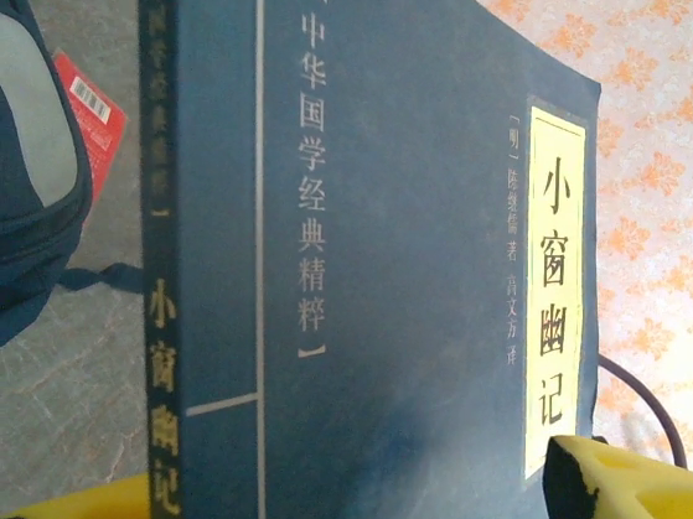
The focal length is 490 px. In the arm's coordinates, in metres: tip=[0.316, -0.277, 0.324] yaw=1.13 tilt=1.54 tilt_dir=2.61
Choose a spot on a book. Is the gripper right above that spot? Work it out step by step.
Book: pixel (367, 159)
Going straight down, the gripper lands at: (396, 461)
Gap right in the image ≈ -0.054 m
Gap up in the image ≈ 0.016 m
Image right, in the arm's axes = (cos(yaw), sin(yaw)) = (cos(1.13), sin(1.13)) = (0.427, 0.904)
Image up, in the arm's axes = (-sin(yaw), cos(yaw)) = (-0.904, 0.427)
Move = gap right * image right + gap up * image up = -0.054 * (0.427, 0.904) + 0.016 * (-0.904, 0.427) = (-0.038, -0.042) m
New position = tip + move = (0.316, -0.277) + (-0.038, -0.042) = (0.278, -0.319) m
Distance to move = sqrt((-0.038)^2 + (-0.042)^2) = 0.057 m
Lined up (within 0.02 m)? 0.057 >= 0.02, so no
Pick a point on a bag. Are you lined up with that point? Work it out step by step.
Bag: pixel (45, 171)
Going straight down, the gripper lands at: (396, 461)
Gap right in the image ≈ -0.051 m
Gap up in the image ≈ 0.218 m
Image right, in the arm's axes = (cos(yaw), sin(yaw)) = (cos(1.13), sin(1.13)) = (0.427, 0.904)
Image up, in the arm's axes = (-sin(yaw), cos(yaw)) = (-0.904, 0.427)
Move = gap right * image right + gap up * image up = -0.051 * (0.427, 0.904) + 0.218 * (-0.904, 0.427) = (-0.219, 0.047) m
New position = tip + move = (0.316, -0.277) + (-0.219, 0.047) = (0.097, -0.230) m
Distance to move = sqrt((-0.219)^2 + 0.047^2) = 0.224 m
Lined up (within 0.02 m)? 0.224 >= 0.02, so no
